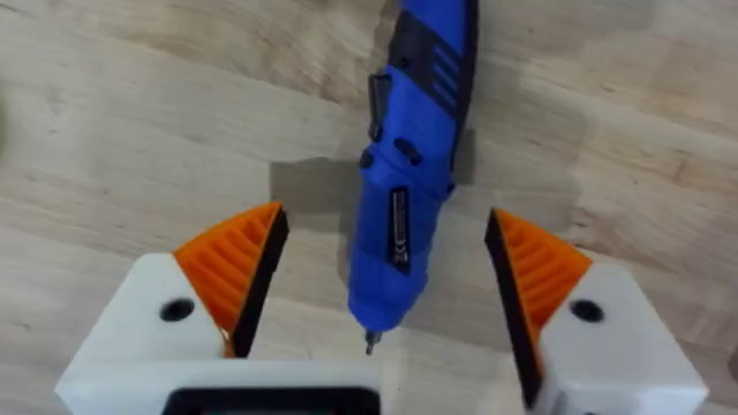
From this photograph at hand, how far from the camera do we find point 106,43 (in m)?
0.241

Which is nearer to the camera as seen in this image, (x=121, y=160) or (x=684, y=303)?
(x=121, y=160)

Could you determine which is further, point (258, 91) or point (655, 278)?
point (655, 278)

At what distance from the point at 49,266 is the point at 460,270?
275 millimetres

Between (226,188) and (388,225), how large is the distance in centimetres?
10.9

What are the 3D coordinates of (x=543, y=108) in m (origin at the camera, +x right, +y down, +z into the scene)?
(0.101, -0.055, 0.251)

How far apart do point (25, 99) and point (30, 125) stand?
15mm

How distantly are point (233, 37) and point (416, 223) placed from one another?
148mm

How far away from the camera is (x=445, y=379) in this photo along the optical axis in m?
0.307

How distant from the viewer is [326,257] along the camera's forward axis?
0.279 m

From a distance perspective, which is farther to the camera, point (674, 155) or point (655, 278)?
point (655, 278)

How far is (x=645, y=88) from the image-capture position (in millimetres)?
248

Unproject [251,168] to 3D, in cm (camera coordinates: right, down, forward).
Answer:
(-7.6, -2.0, 26.1)

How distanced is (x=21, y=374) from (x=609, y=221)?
42.5 cm

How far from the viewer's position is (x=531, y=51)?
0.796 feet

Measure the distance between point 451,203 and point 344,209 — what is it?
0.068 m

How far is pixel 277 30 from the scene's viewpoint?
239mm

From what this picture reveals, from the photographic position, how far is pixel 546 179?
0.263 meters

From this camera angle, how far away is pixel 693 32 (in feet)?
0.787

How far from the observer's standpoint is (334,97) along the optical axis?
0.249m

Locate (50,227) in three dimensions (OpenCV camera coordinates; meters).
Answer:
(-0.210, 0.017, 0.272)
